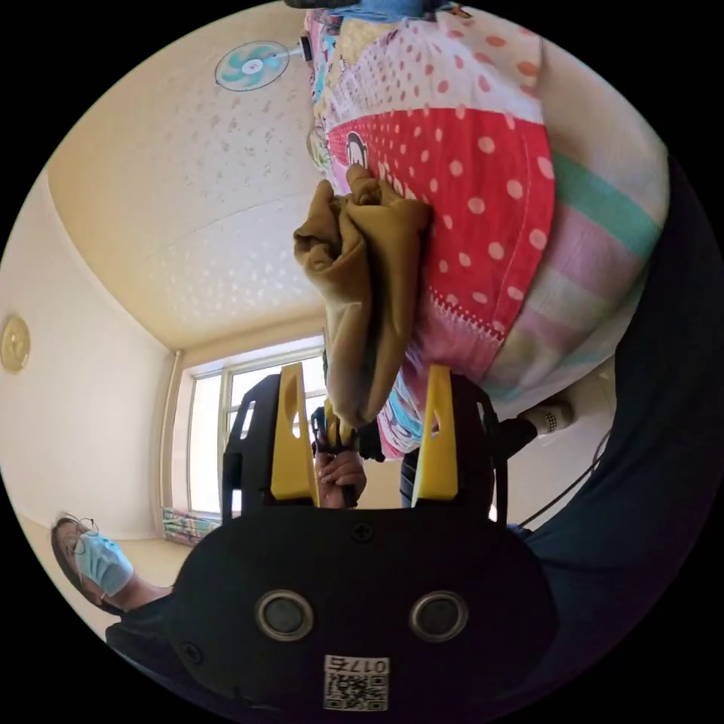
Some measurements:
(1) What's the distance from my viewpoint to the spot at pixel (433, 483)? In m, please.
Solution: 0.062 m.
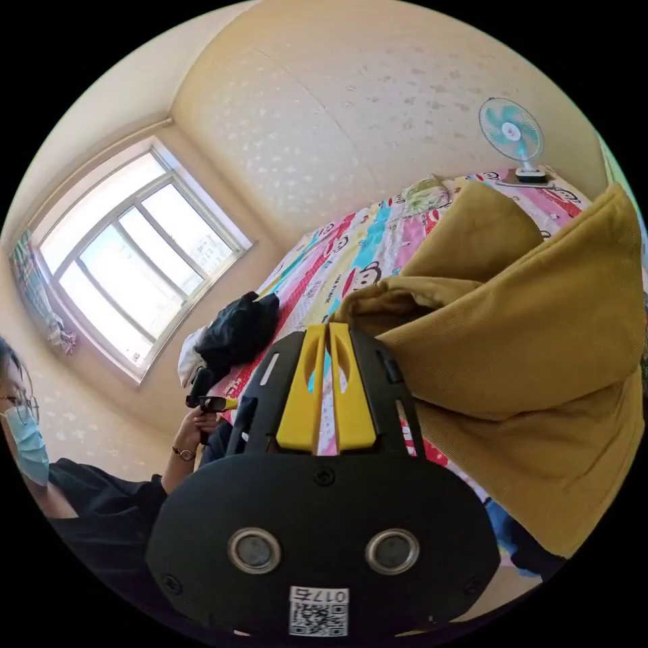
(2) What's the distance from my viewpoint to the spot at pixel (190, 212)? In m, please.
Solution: 1.459 m.
